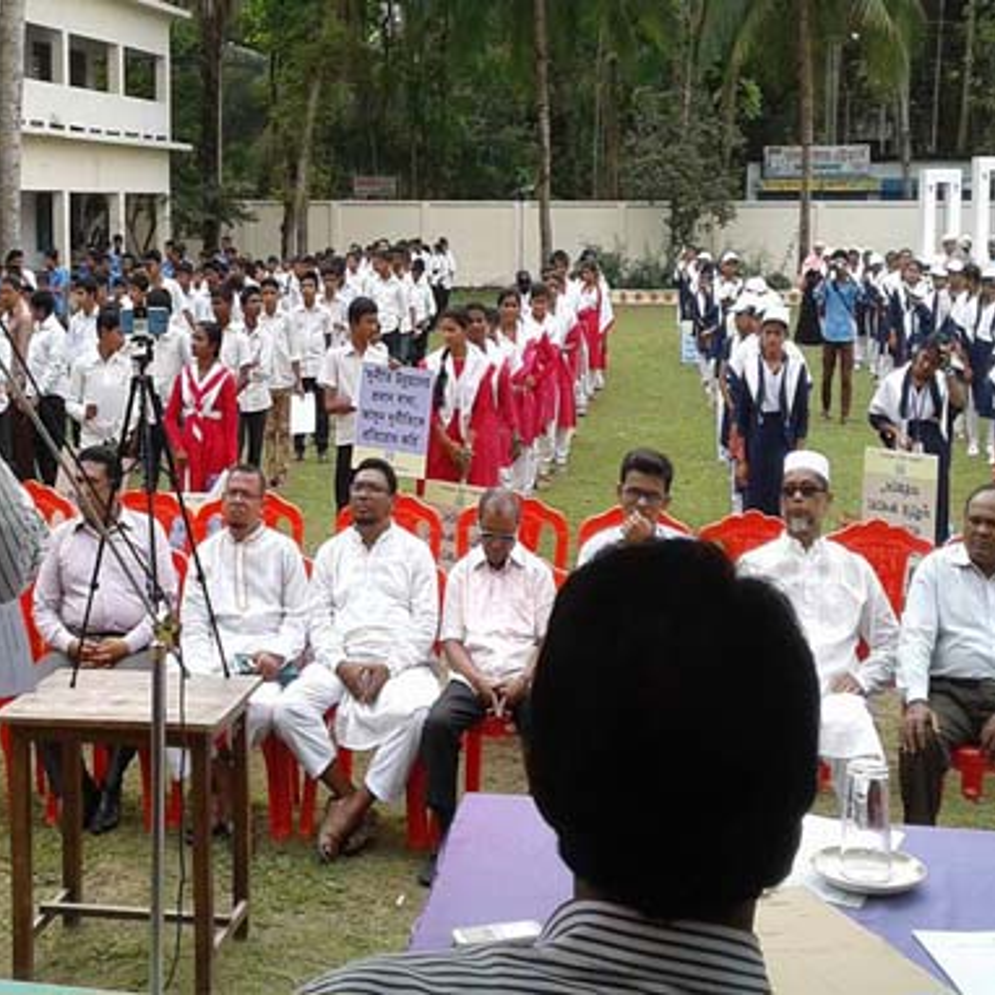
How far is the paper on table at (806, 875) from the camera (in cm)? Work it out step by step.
Edges: (811, 814), (899, 841)
True size ≈ 19.3 cm
Apparent size = √((899 − 811)² + (841 − 814)²) = 92 px
Focal length ≈ 1730 px
Distance from the camera = focal length × true size / apparent size = 1730 × 19.3 / 92 = 362.9 cm
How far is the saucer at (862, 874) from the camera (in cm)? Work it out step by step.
Edges: (813, 867), (925, 877)
True size ≈ 23.1 cm
Apparent size = √((925 − 813)² + (877 − 867)²) = 112 px
Distance from the camera = focal length × true size / apparent size = 1730 × 23.1 / 112 = 356.8 cm
